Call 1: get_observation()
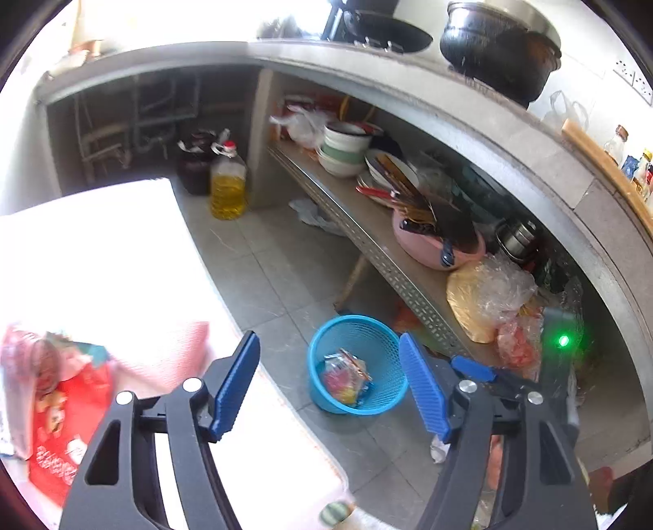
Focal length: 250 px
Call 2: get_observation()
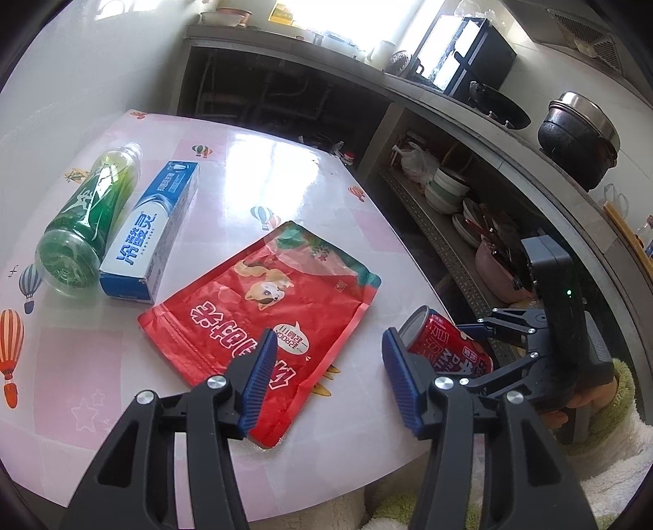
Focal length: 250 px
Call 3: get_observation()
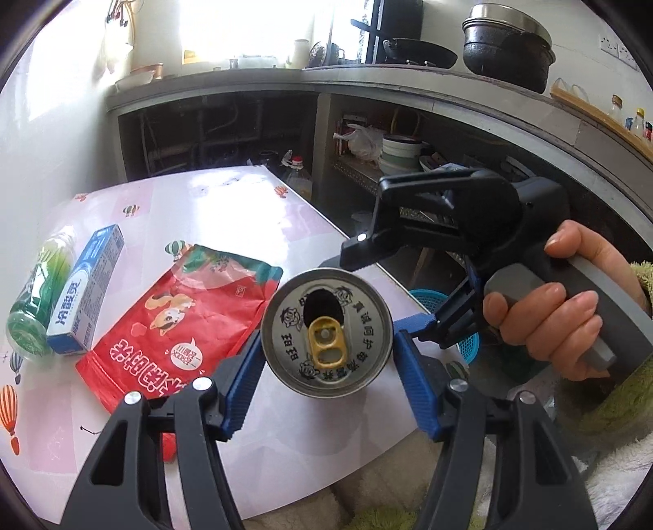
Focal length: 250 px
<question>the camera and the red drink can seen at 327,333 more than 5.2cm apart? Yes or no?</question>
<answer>Yes.</answer>
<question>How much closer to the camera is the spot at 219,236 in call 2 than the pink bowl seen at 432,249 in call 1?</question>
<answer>25.8cm.</answer>
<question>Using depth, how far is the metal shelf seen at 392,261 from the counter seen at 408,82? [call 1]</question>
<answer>38.8cm.</answer>
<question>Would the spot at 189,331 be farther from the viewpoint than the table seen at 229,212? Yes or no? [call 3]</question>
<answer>No.</answer>
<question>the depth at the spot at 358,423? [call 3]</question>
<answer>15.5cm.</answer>
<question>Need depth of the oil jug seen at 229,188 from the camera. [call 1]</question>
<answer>96.9cm.</answer>
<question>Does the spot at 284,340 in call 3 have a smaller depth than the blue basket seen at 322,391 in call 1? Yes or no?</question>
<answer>Yes.</answer>
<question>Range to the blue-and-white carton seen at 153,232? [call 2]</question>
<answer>17.8cm.</answer>
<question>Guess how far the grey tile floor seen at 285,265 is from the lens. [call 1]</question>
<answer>97.2cm.</answer>
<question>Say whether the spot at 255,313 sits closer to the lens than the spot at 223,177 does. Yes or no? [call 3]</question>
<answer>Yes.</answer>
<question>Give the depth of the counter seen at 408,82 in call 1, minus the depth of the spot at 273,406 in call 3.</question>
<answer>13.4cm.</answer>
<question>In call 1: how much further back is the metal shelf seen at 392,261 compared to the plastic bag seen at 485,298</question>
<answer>10.8cm.</answer>
